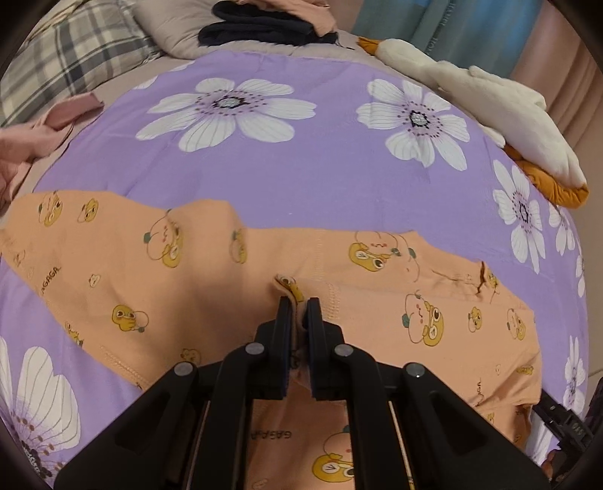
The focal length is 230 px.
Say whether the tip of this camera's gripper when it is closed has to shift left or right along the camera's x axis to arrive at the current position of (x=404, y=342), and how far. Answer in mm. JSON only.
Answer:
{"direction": "right", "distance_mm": 78}

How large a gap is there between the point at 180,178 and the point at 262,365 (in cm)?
18.5

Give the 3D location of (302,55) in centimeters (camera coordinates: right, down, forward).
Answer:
(0.0, -40.1, 36.4)

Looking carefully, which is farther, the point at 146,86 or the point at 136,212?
the point at 146,86

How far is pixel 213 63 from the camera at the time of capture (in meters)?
0.345

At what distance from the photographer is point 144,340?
10.6cm

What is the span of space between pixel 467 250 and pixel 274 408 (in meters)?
0.265

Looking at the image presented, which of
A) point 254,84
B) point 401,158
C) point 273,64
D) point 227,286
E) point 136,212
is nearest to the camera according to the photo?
point 227,286

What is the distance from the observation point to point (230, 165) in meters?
0.211

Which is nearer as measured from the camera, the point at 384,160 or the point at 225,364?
the point at 225,364

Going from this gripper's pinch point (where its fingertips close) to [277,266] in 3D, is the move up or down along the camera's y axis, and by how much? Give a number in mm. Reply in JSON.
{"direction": "up", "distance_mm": 20}

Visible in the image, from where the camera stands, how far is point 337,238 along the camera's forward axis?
18.9cm

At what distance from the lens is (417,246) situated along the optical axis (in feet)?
0.666

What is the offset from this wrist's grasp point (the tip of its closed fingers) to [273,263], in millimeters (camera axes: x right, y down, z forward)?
(-20, -22, 33)

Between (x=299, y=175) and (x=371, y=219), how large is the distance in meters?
0.085

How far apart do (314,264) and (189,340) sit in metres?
0.102

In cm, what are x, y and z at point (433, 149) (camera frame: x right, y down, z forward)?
(21.3, -15.7, 31.0)

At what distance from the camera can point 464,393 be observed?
13.6 centimetres

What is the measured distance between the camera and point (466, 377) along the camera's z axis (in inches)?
5.61

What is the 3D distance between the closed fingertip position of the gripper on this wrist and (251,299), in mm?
36

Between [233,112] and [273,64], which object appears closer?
[233,112]

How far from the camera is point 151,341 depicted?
10.9cm

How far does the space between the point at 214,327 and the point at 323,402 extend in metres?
0.081

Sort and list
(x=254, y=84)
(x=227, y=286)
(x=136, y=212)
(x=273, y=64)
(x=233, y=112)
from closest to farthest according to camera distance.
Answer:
(x=227, y=286) < (x=136, y=212) < (x=233, y=112) < (x=254, y=84) < (x=273, y=64)

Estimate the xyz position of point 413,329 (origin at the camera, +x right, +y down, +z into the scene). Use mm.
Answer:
(86, 65, 157)

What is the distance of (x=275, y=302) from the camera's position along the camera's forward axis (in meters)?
0.149

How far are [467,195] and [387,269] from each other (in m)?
0.229
